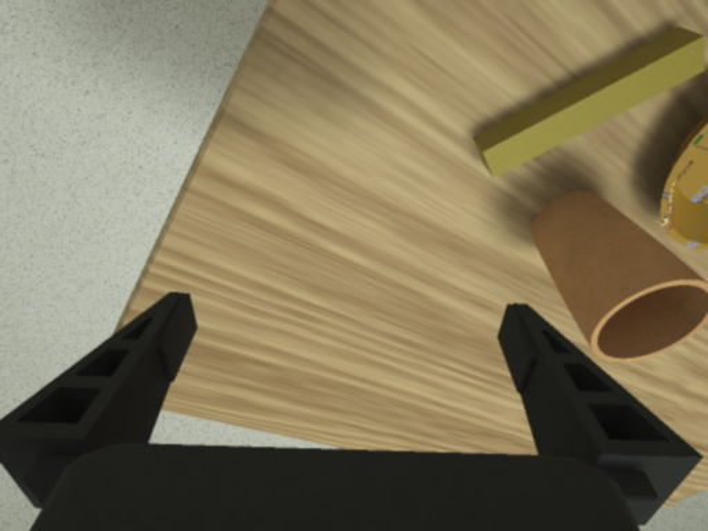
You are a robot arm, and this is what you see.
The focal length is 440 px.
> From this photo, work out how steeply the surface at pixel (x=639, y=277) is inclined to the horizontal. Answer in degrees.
88
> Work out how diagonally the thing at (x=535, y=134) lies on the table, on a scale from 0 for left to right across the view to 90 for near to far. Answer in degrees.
29
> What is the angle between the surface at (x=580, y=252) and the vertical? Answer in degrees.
4
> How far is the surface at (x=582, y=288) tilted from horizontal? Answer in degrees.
87
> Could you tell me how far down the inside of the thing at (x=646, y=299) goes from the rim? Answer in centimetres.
7.9
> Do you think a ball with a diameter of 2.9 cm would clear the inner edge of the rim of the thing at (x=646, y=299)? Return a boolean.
true
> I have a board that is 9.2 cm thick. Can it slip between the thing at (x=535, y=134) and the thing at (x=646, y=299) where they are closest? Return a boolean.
false
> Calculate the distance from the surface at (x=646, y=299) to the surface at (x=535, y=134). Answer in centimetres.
10.9
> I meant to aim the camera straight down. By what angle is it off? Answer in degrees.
41
